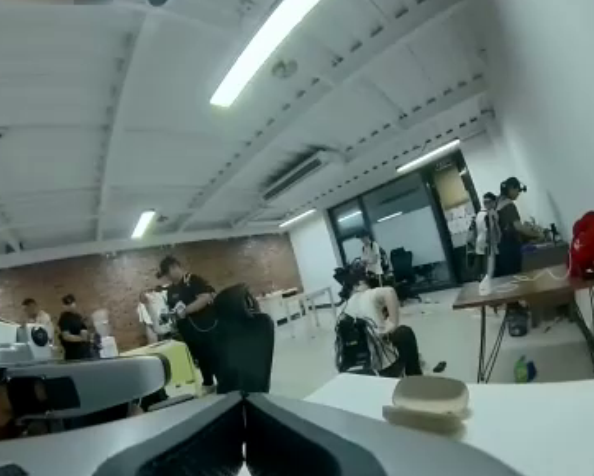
**Question:** Which of the two, the spot at pixel column 360, row 184 or the spot at pixel column 41, row 186, is further from the camera?
**Answer:** the spot at pixel column 360, row 184

**Question:** Along the camera's depth axis, how much farther is the spot at pixel column 132, row 194 than the spot at pixel column 92, row 73? Round it.
**Answer:** 2.0 meters

**Question:** How far away from the viewer does the case at pixel column 430, row 401 sit? Round it.
**Answer:** 0.5 meters

**Question:** How much further from the camera does the spot at pixel column 274, row 253 appear to be than the spot at pixel column 43, row 127? Round it.
**Answer:** 4.0 meters

